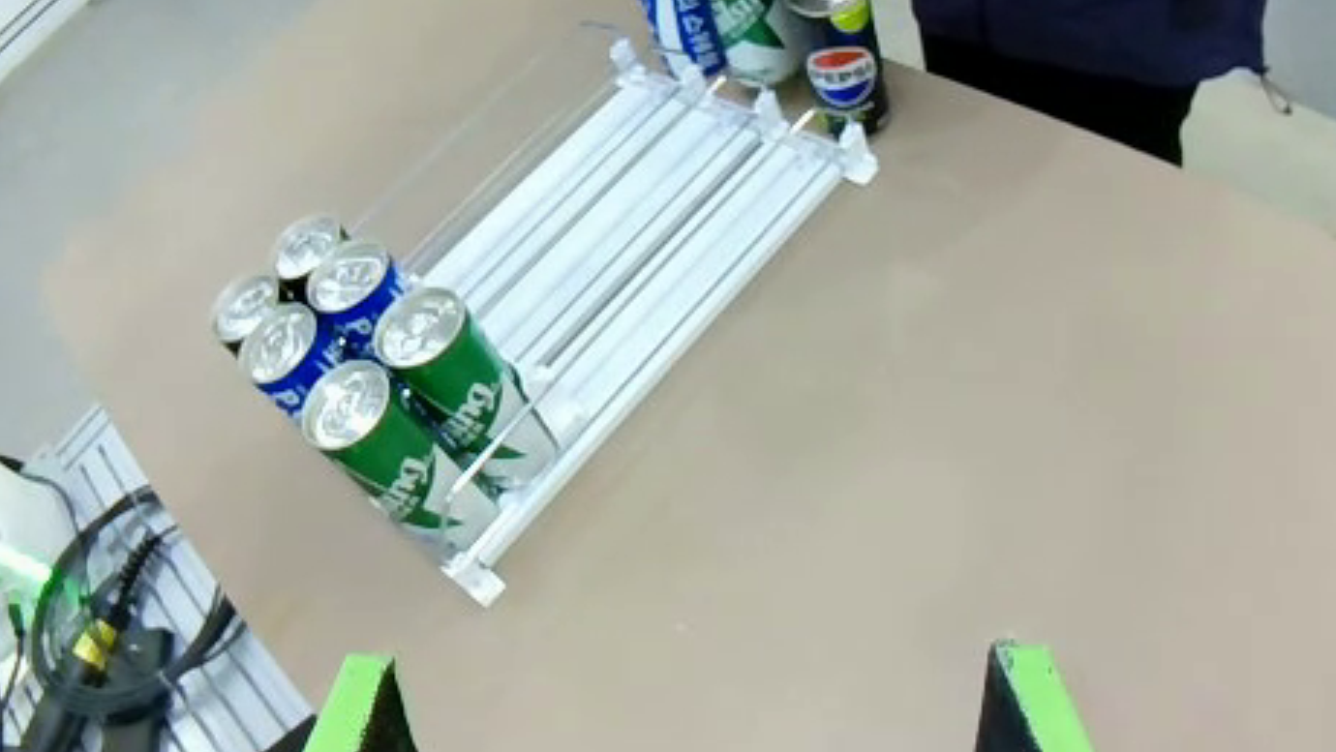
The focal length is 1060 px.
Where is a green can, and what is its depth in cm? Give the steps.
Location: (431, 341)
Opposite edges: (431, 416), (504, 359)
Apparent size = √((504 − 431)² + (416 − 359)²) = 93 px
Physical size ≈ 4.9 cm
Depth = focal length × physical size / apparent size = 1060 × 4.9 / 93 = 55.8 cm
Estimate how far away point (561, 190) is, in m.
0.758
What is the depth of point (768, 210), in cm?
69.1
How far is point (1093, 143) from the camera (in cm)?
66.1
